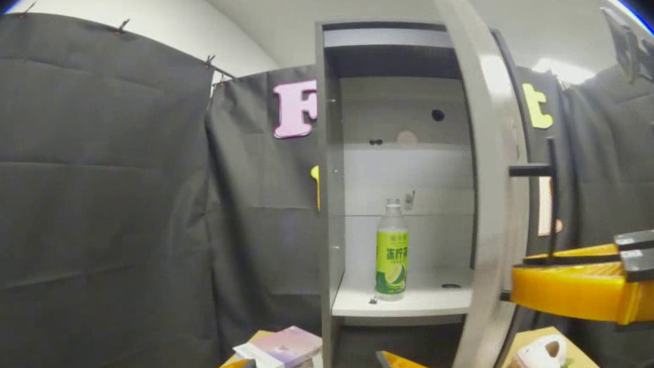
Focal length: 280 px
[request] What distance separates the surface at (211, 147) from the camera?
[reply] Approximately 1174 millimetres.
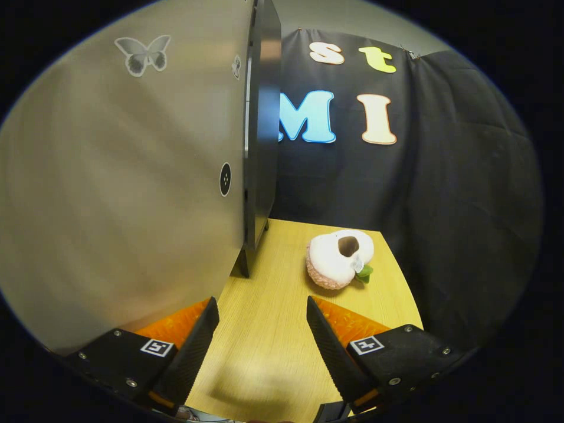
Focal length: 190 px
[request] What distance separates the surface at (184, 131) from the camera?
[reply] Approximately 120 millimetres.
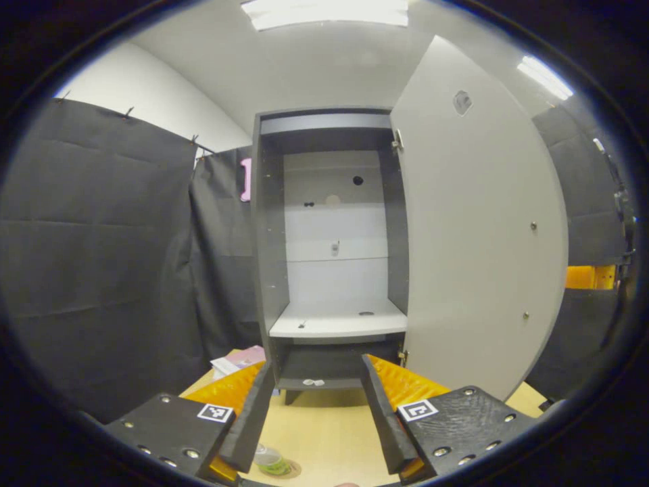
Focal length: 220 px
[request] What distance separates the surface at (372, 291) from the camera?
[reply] Approximately 789 millimetres.
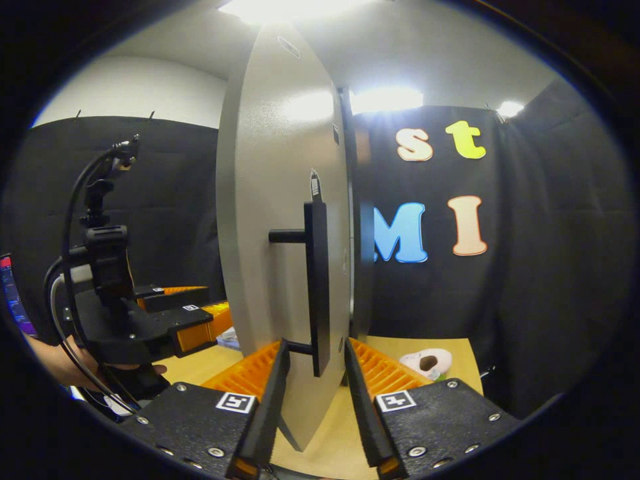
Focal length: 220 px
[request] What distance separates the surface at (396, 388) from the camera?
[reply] Approximately 67 millimetres.
